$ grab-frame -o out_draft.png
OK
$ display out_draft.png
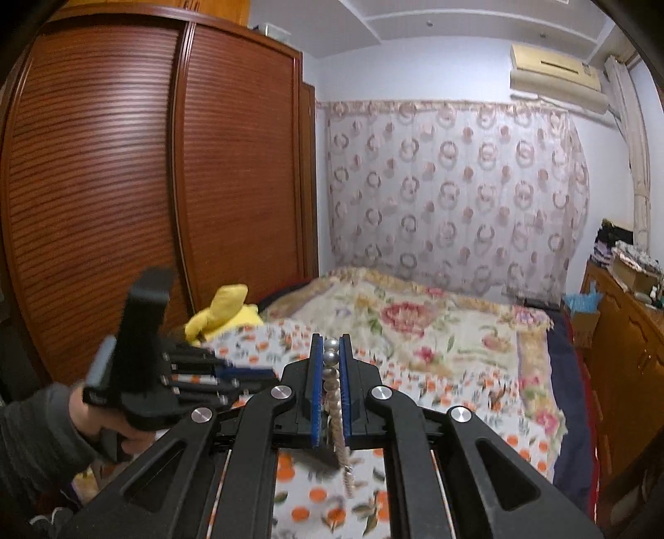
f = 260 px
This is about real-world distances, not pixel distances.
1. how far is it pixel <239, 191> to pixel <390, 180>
roughly 1403 millimeters
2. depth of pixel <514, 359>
roughly 784 millimeters
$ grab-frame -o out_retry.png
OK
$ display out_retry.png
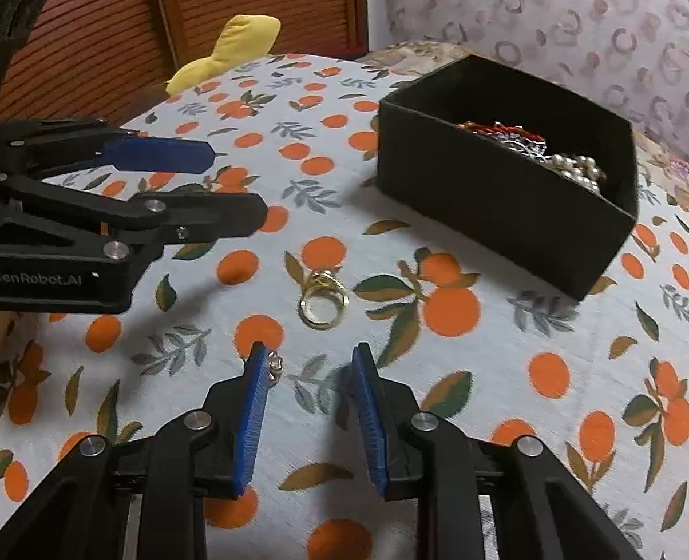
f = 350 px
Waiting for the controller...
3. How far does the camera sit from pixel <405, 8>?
roughly 1668 millimeters
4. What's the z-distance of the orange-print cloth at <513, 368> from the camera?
roughly 130 millimeters
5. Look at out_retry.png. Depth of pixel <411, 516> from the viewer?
roughly 99 millimeters
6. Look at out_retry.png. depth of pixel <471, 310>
roughly 148 millimeters
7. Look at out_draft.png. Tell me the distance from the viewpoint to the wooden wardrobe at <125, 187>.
roughly 614 millimeters
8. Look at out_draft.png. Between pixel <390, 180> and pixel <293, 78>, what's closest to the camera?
pixel <293, 78>
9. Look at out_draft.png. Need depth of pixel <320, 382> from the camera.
roughly 89 millimeters
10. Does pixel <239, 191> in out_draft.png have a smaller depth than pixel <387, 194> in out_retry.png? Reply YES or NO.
NO
